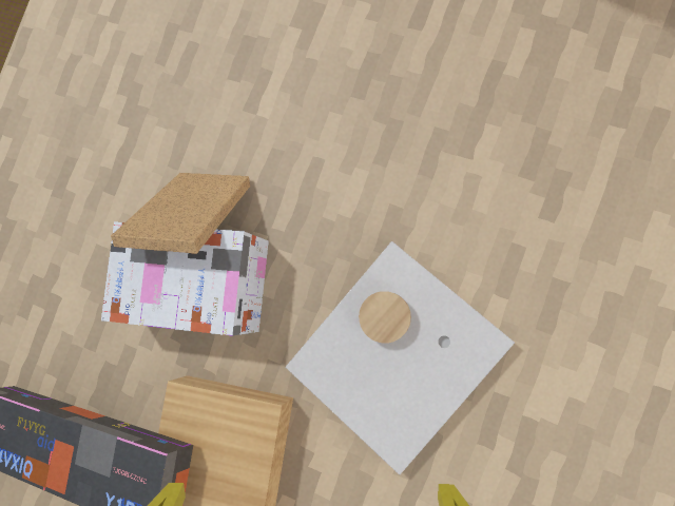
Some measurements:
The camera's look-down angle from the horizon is 78 deg.
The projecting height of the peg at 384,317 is 11mm.
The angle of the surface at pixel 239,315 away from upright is 1 deg.
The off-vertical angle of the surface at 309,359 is 90 deg.
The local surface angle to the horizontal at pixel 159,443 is 90 deg.
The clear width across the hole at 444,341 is 7mm.
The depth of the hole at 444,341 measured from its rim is 4mm.
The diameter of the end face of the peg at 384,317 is 30mm.
